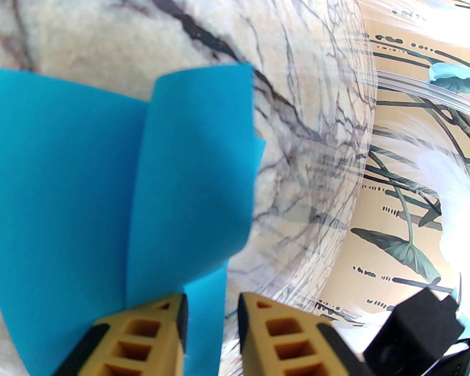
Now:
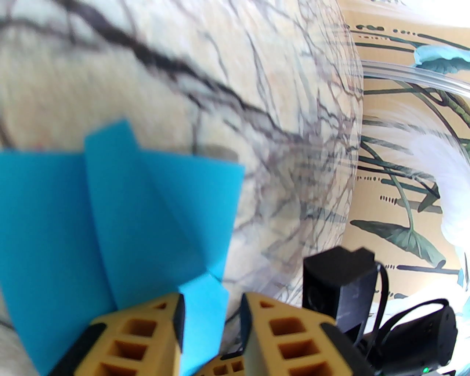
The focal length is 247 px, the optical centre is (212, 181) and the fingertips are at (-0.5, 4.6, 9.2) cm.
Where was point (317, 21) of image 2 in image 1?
[342, 25]
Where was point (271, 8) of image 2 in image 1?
[304, 6]
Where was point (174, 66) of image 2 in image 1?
[217, 44]
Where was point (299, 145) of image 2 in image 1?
[317, 143]
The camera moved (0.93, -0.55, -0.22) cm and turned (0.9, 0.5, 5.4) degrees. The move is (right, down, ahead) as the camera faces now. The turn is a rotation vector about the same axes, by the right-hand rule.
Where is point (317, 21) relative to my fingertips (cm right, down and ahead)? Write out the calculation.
Same point in image 1: (342, 25)
Lens distortion: small
Without the rotation = (342, 25) rotated by (-0.9, -0.5, -5.4) degrees = (323, 20)
Disparity in x = 323 - 317 = 6 px, too small to triangulate
Depth by eye ≈ 17.4 cm
Right of the camera ≈ 9.7 cm
Down from the camera ≈ -14.9 cm
From the fingertips = (right, down, depth) - fingertips = (9.7, -14.9, 17.4) - (-0.5, 4.6, 9.2) = (10.2, -19.5, 8.2) cm
Would the fingertips close on that exact spot? no
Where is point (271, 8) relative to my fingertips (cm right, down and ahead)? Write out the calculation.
Same point in image 1: (304, 6)
Lens distortion: too large to triangulate
Depth by eye ≈ 11.1 cm
Right of the camera ≈ 3.4 cm
Down from the camera ≈ -9.9 cm
From the fingertips = (right, down, depth) - fingertips = (3.4, -9.9, 11.1) - (-0.5, 4.6, 9.2) = (3.9, -14.5, 1.9) cm
Would the fingertips close on that exact spot? no
